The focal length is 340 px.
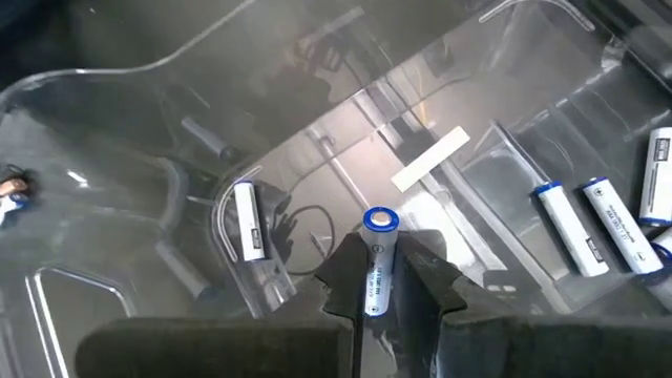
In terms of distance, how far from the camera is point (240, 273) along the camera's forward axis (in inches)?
7.63

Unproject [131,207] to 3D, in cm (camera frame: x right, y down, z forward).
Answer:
(-13.3, 1.1, 21.7)

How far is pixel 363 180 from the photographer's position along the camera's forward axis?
19.0 cm

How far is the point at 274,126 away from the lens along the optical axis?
210 millimetres

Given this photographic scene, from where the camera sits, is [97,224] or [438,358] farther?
[97,224]

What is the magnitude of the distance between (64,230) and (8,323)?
6.5 cm

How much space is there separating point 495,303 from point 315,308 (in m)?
0.033

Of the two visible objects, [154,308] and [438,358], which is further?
[154,308]

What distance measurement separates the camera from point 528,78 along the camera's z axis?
183 mm

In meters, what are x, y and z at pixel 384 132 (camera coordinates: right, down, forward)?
(0.026, -0.033, 0.194)

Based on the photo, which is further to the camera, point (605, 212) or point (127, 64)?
point (127, 64)

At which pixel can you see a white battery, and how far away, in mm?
[377,275], 102 mm

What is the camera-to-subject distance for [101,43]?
250 mm

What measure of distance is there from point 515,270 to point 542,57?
11.6 centimetres

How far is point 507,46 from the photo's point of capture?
0.622 feet

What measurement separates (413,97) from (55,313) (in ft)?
0.840

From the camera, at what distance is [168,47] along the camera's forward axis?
0.239 metres

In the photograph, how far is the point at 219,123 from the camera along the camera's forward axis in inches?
8.61
